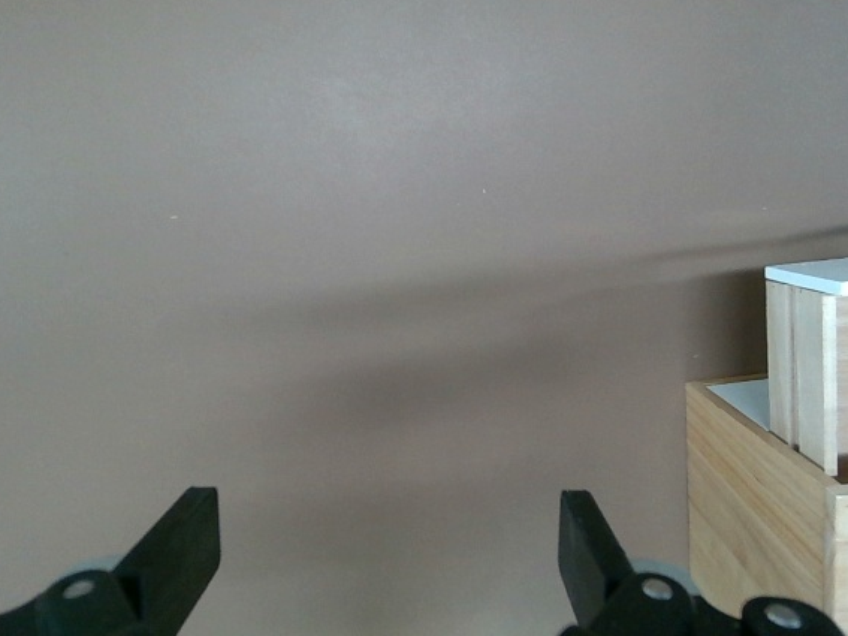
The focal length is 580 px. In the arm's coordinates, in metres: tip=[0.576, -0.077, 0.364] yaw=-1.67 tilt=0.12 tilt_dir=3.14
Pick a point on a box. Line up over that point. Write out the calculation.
Box: at (833, 310)
Going straight down, the gripper lands at: (411, 269)
Gap right in the picture ≈ 0.274 m
Gap up in the picture ≈ -0.004 m
Picture right, in the arm's axes = (cos(yaw), sin(yaw)) = (cos(-1.67), sin(-1.67)) = (-0.099, -0.995)
Picture up, in the arm's axes = (-sin(yaw), cos(yaw)) = (0.995, -0.099)
Move = gap right * picture right + gap up * picture up = 0.274 * (-0.099, -0.995) + (-0.004) * (0.995, -0.099) = (-0.031, -0.272) m
Target = tip + move = (0.576, -0.077) + (-0.031, -0.272) = (0.545, -0.349) m
Length of the move = sqrt((-0.031)^2 + (-0.272)^2) = 0.274 m
Lined up before the move (within 0.02 m)? 0.274 >= 0.02, so no
